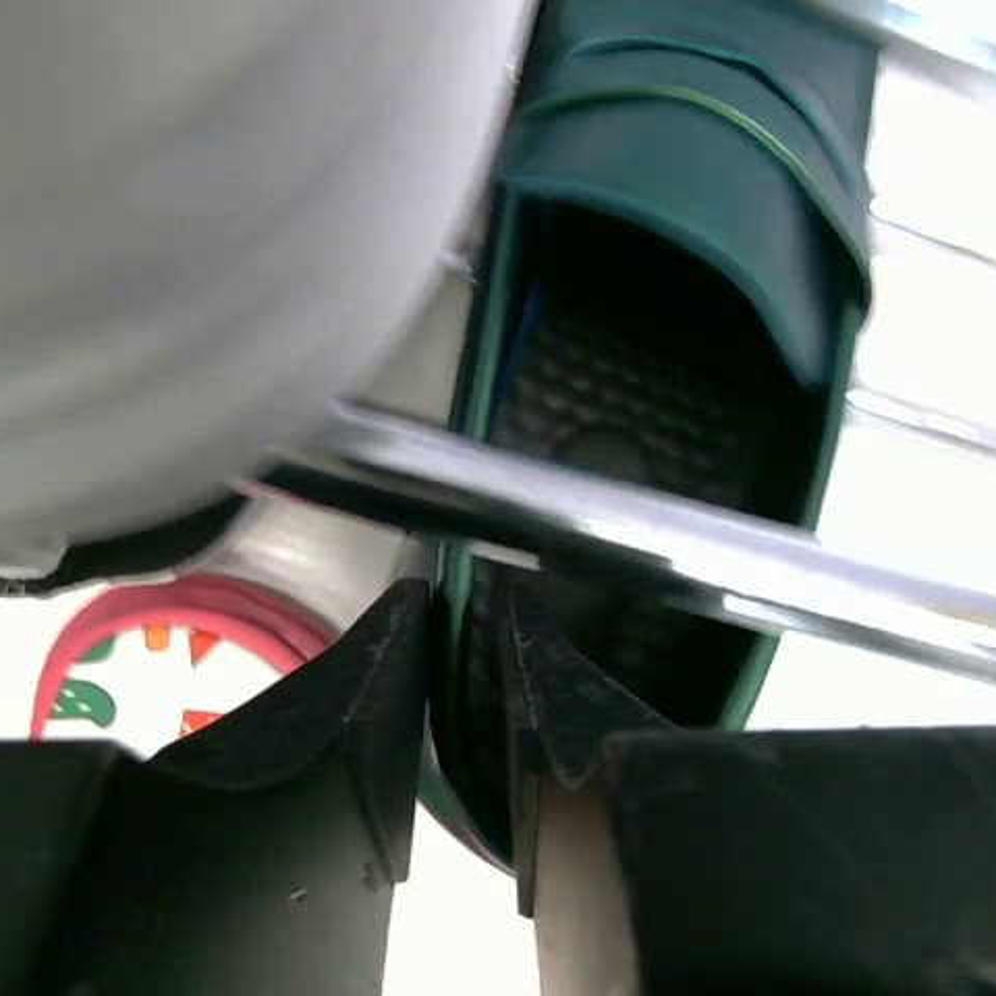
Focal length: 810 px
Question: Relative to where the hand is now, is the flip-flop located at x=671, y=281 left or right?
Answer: right

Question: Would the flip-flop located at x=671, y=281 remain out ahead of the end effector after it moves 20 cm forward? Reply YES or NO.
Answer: NO.

